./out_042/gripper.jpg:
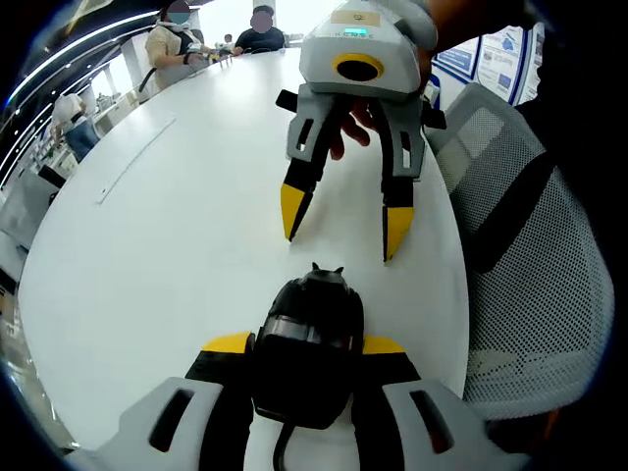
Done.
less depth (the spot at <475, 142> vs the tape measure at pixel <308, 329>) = The tape measure at pixel <308, 329>.
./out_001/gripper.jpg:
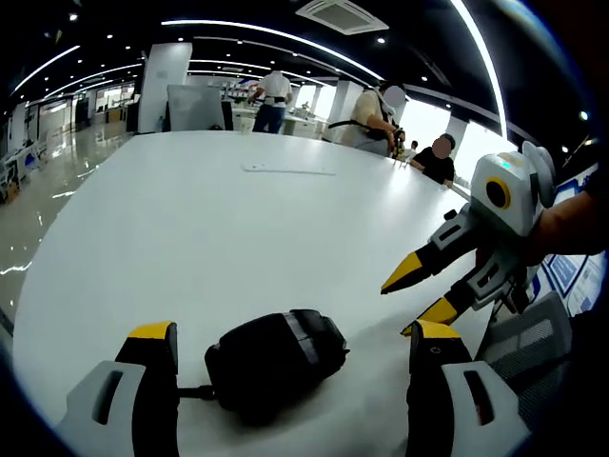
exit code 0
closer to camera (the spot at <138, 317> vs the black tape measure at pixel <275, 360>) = The black tape measure at pixel <275, 360>.
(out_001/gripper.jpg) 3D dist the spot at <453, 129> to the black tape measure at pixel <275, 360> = 540 centimeters.
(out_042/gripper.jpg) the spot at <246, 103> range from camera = 39 centimeters.
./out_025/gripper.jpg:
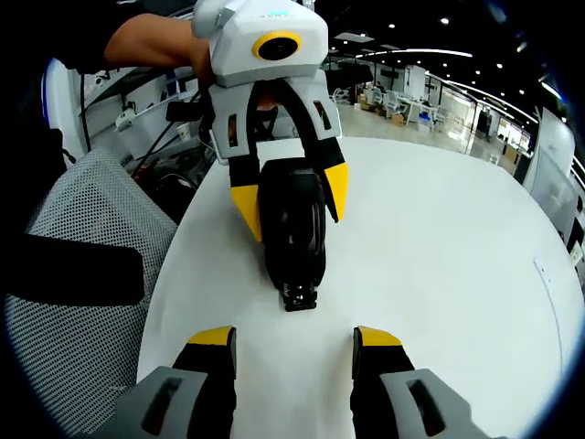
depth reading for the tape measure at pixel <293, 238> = 12 centimeters.
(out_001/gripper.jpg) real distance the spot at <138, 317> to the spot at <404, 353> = 28 centimeters.
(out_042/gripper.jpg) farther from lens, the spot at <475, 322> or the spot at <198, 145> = The spot at <198, 145>.
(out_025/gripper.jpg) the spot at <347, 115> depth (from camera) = 347 centimeters.
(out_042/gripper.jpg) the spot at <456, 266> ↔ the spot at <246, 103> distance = 51 centimeters.
